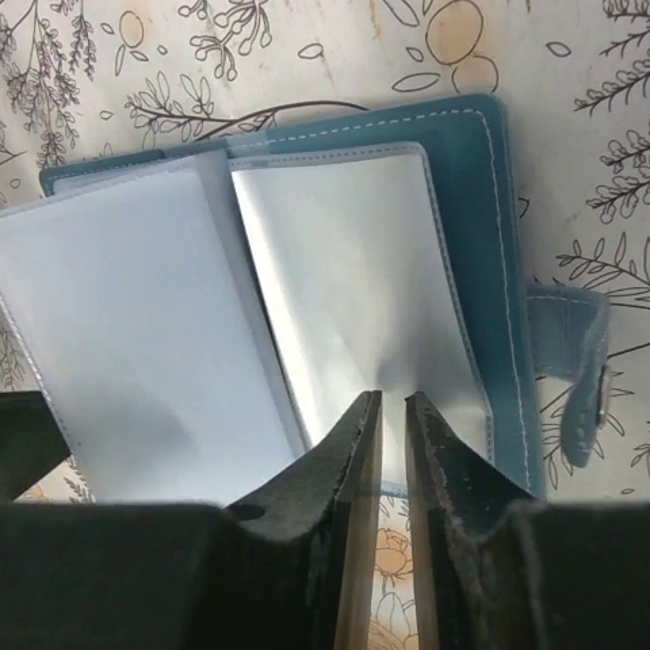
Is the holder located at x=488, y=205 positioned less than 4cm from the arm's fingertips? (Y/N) N
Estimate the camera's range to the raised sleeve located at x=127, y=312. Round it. 15cm
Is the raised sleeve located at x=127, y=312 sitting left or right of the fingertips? left
